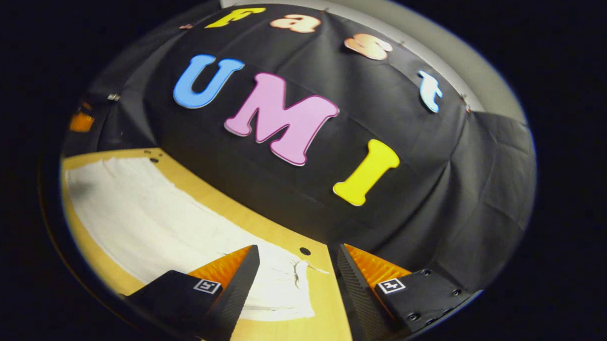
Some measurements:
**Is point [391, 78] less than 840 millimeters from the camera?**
yes

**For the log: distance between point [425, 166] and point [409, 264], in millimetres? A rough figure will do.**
592

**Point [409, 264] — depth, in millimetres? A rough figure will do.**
573

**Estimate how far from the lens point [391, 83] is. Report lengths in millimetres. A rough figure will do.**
516

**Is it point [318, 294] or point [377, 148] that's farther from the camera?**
point [377, 148]

